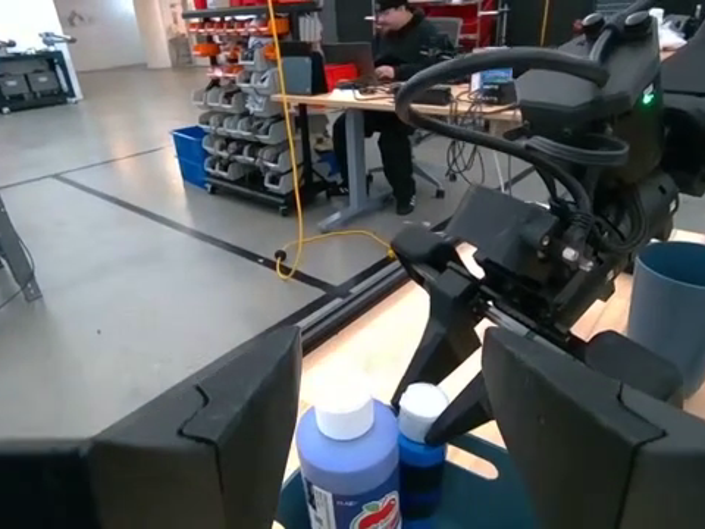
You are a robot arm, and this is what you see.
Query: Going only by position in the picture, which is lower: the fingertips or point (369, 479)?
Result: Point (369, 479) is lower in the picture.
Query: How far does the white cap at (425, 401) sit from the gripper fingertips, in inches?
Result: The distance separating the white cap at (425, 401) from the fingertips is 7 inches.
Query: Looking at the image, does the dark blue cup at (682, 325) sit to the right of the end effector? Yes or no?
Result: Yes
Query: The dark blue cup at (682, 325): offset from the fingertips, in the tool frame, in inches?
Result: In the gripper frame, the offset from the fingertips to the dark blue cup at (682, 325) is 10 inches right, 4 inches down and 9 inches forward.
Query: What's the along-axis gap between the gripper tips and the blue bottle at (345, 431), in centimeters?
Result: In the gripper's forward direction, the gap from the tips to the blue bottle at (345, 431) measures 8 centimeters.
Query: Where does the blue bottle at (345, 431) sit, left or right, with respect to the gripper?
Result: From the hand's current position, the blue bottle at (345, 431) is to the left.
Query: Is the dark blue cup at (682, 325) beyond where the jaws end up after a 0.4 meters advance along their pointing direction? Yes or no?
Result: No
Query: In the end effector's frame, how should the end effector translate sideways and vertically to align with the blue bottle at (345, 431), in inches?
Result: The alignment correction needed for the blue bottle at (345, 431) in the gripper's own frame is 1 inch left and 3 inches down.
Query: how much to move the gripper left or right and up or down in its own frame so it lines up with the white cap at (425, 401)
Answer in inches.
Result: The sideways and vertical offset from the gripper's axis to the white cap at (425, 401) is 1 inch right and 4 inches down.
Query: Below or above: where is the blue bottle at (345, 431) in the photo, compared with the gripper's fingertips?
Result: The blue bottle at (345, 431) appears below the gripper's fingertips in the photo.
